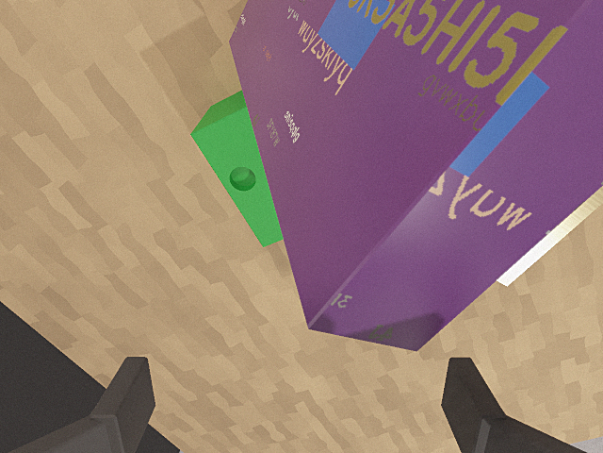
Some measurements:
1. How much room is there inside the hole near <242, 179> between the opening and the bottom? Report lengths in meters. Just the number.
0.007
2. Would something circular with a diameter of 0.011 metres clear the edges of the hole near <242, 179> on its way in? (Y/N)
Y
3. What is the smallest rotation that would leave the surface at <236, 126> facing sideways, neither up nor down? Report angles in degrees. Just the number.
90
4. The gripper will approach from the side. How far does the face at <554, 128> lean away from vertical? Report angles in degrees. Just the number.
76
